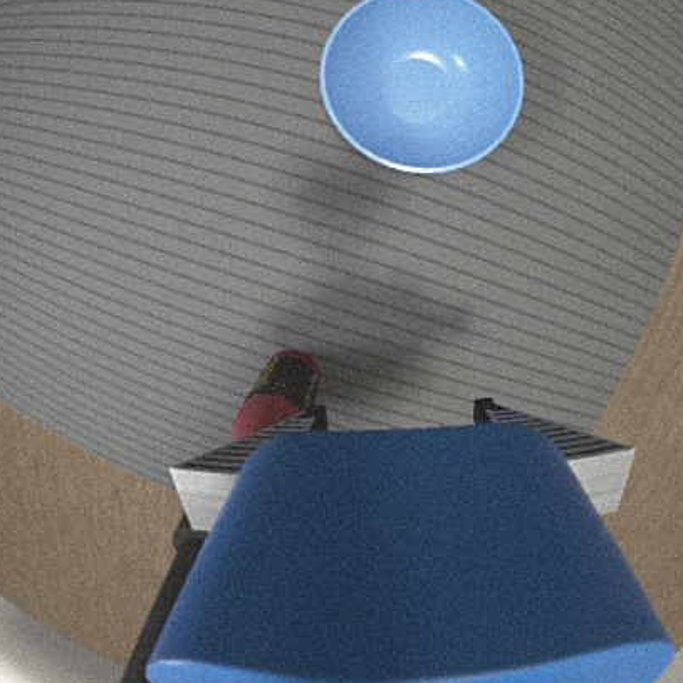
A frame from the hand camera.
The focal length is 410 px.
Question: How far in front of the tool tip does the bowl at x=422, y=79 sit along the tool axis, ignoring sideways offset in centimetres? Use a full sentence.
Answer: The bowl lies ahead of the gripper tips, along the gripper axis, by 18.8 cm.

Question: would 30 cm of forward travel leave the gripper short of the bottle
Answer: No.

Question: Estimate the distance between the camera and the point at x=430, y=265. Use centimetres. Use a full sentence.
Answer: Seen from the camera, the point at x=430, y=265 lies at a depth of 32.8 cm.

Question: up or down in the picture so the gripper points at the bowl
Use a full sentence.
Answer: In the wrist camera frame, the gripper points at the bowl by going up.

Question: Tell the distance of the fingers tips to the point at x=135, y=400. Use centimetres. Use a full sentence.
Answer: From the end effector fingertips to the point at x=135, y=400 it is 34.4 cm.

